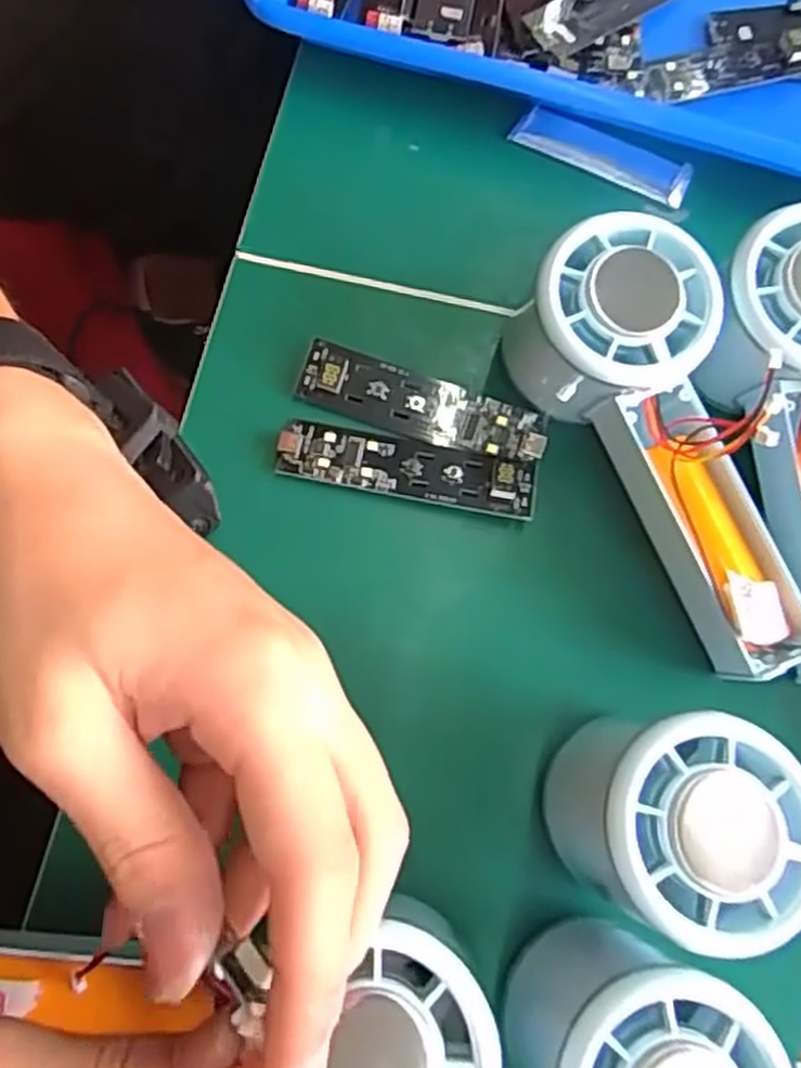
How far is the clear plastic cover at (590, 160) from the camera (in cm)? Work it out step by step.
Endpoints: (516, 122), (687, 191)
True size ≈ 7.6 cm
Apparent size = sqrt((687 - 516)^2 + (191 - 122)^2) = 184 px
Focal length ≈ 830 px
Distance = focal length * true size / apparent size = 830 * 7.6 / 184 = 34.3 cm
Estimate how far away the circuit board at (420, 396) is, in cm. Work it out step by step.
Endpoints: (300, 371), (544, 451)
True size ≈ 9.4 cm
Apparent size = sqrt((544 - 300)^2 + (451 - 371)^2) = 257 px
Distance = focal length * true size / apparent size = 830 * 9.4 / 257 = 30.4 cm
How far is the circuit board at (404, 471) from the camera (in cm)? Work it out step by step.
Endpoints: (276, 444), (534, 495)
True size ≈ 9.5 cm
Apparent size = sqrt((534 - 276)^2 + (495 - 444)^2) = 263 px
Distance = focal length * true size / apparent size = 830 * 9.5 / 263 = 30.0 cm
